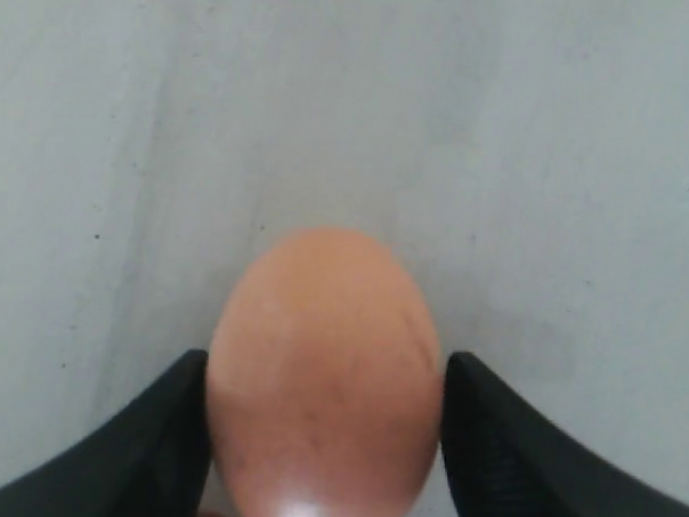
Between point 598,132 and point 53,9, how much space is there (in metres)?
0.120

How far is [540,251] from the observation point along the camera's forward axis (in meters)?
0.128

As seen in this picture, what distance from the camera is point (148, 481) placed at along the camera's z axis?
0.080 meters

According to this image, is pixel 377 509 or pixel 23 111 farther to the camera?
pixel 23 111

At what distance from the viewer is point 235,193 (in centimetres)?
12.4

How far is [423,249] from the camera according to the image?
127 millimetres

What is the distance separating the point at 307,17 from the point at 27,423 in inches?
4.35

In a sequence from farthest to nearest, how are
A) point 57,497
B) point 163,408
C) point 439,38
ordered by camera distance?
point 439,38, point 163,408, point 57,497

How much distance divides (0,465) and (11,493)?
78mm

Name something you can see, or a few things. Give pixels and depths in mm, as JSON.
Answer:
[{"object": "pinkish-brown oval egg", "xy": [323, 369], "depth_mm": 95}]

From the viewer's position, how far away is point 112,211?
12.4 cm

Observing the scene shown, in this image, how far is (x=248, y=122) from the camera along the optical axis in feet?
0.399

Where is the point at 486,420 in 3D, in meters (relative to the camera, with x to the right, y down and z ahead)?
(0.023, 0.026, 0.093)

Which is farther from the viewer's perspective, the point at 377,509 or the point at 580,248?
the point at 580,248

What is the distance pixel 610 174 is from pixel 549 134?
1.7 centimetres

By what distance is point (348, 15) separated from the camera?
119mm

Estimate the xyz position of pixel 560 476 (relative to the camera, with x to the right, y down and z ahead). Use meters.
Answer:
(0.028, 0.028, 0.075)

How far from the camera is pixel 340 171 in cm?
12.4
